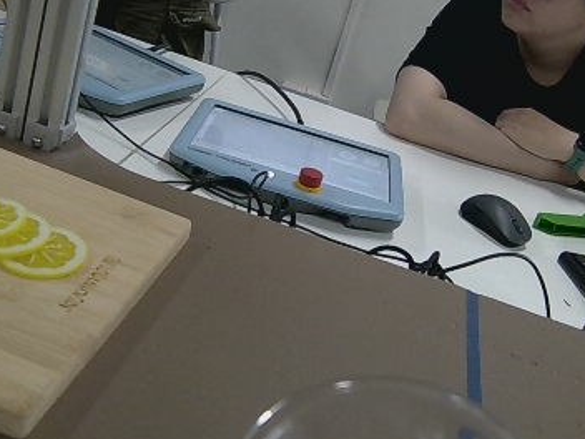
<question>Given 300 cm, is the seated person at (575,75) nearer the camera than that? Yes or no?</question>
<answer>yes</answer>
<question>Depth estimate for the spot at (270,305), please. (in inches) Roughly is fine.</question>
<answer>about 22 in</answer>
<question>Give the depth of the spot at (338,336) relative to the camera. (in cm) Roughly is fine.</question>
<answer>about 55 cm</answer>
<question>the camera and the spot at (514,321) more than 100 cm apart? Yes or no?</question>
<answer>no</answer>
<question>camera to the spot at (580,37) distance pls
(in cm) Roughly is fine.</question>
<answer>about 120 cm</answer>
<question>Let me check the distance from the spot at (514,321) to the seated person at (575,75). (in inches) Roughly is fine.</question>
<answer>about 29 in</answer>
